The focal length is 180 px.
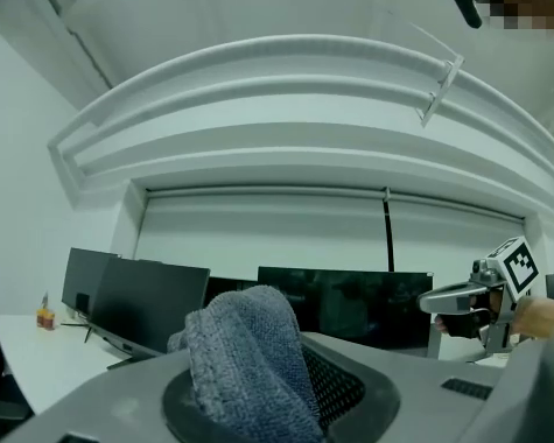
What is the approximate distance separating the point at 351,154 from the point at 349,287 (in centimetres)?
75.9

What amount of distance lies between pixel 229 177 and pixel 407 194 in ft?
3.81

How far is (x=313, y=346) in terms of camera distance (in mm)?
80

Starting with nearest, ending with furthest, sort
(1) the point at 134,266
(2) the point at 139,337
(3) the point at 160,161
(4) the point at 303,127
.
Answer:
(2) the point at 139,337
(1) the point at 134,266
(4) the point at 303,127
(3) the point at 160,161

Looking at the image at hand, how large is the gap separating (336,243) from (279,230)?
34.0 cm

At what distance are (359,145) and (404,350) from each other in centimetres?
104.4

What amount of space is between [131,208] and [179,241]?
478mm

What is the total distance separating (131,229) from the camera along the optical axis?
105.4 centimetres

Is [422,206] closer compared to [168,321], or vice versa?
[168,321]

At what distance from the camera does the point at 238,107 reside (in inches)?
35.99

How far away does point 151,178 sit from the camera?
1.08 m

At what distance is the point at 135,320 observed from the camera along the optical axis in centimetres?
44.8

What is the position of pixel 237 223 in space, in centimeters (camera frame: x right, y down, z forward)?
(-24.5, 0.8, 107.4)

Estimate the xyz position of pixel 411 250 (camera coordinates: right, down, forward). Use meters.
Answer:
(0.816, 0.151, 0.918)

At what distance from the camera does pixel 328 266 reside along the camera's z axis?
0.93m

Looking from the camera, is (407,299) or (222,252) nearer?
(407,299)

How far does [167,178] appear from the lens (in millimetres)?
1089

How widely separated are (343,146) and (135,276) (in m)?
1.24

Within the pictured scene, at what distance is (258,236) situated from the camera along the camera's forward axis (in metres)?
1.03

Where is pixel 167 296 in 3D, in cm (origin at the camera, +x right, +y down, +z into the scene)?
(-37.2, 24.6, 49.8)

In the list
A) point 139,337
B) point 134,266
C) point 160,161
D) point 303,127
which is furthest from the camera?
point 160,161

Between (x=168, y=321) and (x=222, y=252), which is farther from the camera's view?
(x=222, y=252)

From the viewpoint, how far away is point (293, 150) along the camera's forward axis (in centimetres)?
98.6
